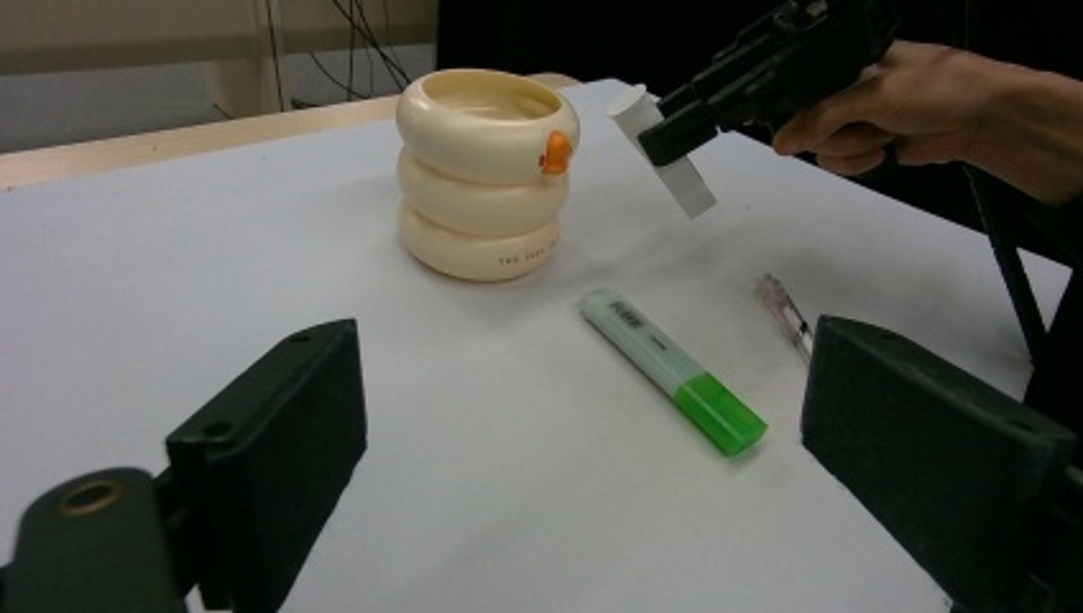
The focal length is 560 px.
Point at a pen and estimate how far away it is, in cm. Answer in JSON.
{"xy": [698, 392], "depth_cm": 27.0}
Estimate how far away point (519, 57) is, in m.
1.272
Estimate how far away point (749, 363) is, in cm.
31.7
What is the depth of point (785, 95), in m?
0.280
